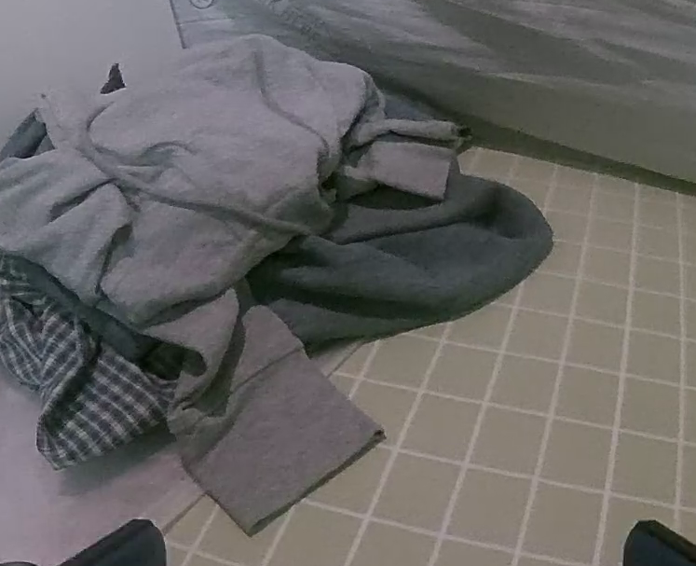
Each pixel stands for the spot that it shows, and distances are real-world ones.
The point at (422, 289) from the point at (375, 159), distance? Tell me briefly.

Close to 12.5 cm.

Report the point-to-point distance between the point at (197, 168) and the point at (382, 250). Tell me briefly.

Just about 13.3 cm.

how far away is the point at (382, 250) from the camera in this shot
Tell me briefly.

45.4 cm.

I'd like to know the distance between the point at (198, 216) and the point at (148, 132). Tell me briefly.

Best guess: 8.6 cm.

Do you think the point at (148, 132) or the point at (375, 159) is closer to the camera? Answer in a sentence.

The nearer one is the point at (148, 132).

